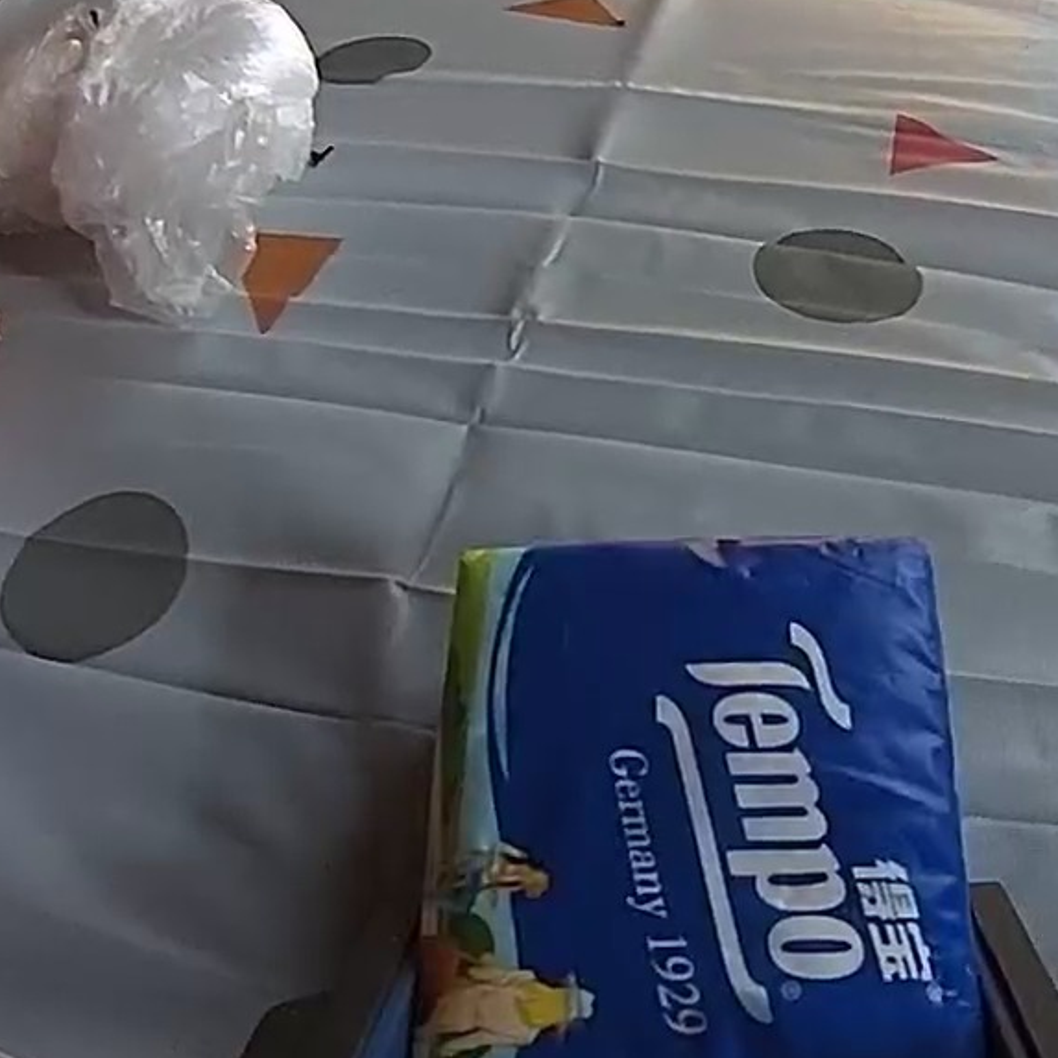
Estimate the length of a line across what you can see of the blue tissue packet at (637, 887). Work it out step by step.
Actual span ≈ 5.0 cm
Endpoints: (431, 887), (966, 887)
Span in the image = 966 - 431 = 535 px
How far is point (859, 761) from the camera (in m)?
0.108
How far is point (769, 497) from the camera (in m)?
0.166
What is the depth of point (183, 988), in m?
0.115
